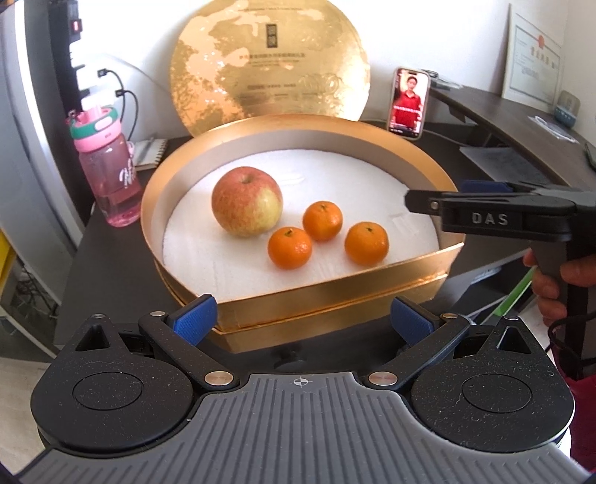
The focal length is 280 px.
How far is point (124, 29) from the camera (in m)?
0.345
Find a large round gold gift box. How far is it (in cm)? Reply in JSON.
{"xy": [257, 321], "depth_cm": 21.0}
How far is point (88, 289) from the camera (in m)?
0.271
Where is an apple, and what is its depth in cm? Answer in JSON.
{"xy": [247, 200], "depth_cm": 27.8}
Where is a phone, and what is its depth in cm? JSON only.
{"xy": [410, 86], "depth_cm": 51.3}
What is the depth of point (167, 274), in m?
0.201
